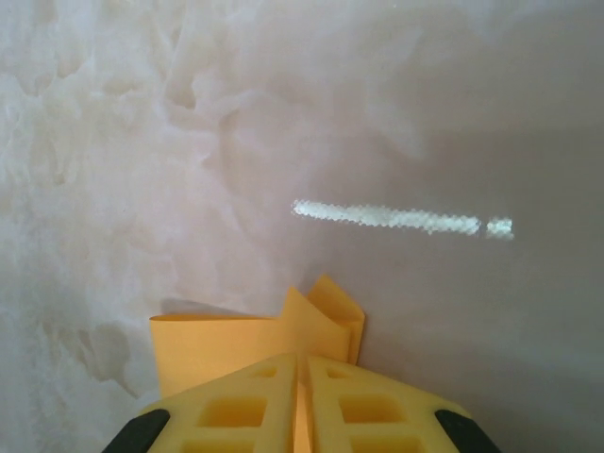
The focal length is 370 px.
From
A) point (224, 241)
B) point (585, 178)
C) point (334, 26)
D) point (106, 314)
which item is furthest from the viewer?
point (106, 314)

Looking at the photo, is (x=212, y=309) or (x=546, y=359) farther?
(x=212, y=309)

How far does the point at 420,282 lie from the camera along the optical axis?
0.252 feet

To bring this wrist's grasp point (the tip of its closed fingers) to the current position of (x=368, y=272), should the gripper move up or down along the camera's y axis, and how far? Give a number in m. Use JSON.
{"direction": "up", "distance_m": 0.026}

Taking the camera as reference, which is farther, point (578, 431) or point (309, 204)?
point (309, 204)

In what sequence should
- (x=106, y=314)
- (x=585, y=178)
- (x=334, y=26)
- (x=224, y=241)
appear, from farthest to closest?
(x=106, y=314)
(x=224, y=241)
(x=334, y=26)
(x=585, y=178)

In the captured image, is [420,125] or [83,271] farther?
[83,271]

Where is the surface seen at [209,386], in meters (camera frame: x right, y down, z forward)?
(-0.018, 0.031, 0.072)

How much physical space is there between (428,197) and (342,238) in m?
0.022

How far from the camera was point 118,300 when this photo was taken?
0.460 feet

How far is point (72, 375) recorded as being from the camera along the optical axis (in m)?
0.168

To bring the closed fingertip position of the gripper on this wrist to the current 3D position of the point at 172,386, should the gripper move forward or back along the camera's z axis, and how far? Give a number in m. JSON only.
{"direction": "forward", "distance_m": 0.029}

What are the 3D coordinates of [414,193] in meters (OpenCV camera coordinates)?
(0.023, -0.007, 0.076)

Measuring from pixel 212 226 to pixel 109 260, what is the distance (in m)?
0.059

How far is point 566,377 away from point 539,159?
0.126ft

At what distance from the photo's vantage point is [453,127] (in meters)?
0.071

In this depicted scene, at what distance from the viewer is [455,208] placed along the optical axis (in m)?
0.072

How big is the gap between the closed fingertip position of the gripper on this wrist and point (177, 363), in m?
0.049

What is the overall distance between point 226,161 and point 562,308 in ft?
0.274

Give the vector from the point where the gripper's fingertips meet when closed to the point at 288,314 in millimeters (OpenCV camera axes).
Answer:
(-4, -14, 2)

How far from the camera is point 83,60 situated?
0.138 metres

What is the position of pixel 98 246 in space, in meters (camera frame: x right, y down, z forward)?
(-0.080, 0.006, 0.145)

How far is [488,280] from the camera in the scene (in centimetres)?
7.0

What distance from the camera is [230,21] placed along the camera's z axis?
98mm

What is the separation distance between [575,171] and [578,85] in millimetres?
14

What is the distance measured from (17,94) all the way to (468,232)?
0.670ft

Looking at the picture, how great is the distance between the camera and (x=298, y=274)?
0.093 metres
